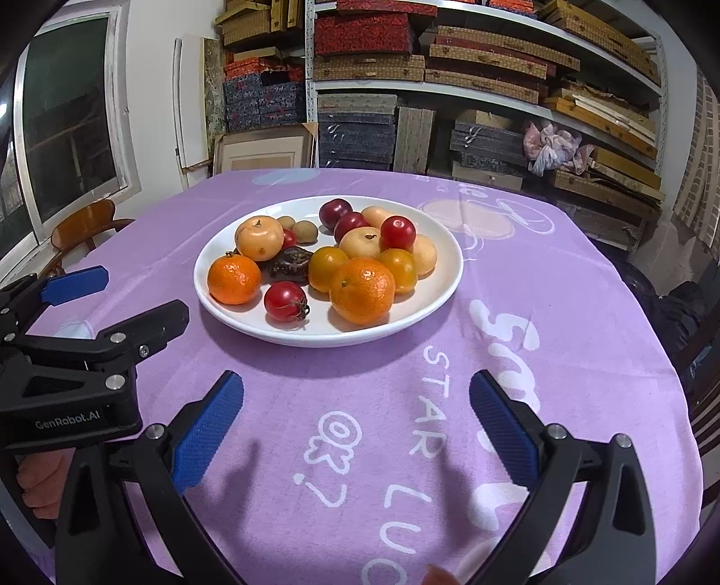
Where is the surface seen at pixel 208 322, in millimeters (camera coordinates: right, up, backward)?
(-132, -24, -222)

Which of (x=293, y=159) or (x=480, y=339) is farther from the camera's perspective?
(x=293, y=159)

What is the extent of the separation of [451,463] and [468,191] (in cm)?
54.5

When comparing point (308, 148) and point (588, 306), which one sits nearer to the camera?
point (588, 306)

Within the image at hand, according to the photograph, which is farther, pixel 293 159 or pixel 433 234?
pixel 293 159

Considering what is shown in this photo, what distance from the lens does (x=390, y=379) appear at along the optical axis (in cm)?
18.2

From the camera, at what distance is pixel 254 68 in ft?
3.641

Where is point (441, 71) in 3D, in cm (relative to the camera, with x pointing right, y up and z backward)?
(37.4, 98.3, -87.4)

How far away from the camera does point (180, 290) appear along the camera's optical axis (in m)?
0.259

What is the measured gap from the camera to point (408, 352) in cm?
20.0

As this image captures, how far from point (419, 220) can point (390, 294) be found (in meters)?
0.154

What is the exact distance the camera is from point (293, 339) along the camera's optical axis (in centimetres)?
16.1

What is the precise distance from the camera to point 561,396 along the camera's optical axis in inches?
6.29

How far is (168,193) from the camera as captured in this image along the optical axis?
118.7cm

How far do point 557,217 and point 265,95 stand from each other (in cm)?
153.3

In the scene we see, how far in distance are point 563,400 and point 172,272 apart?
419 mm

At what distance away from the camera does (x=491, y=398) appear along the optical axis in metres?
0.090
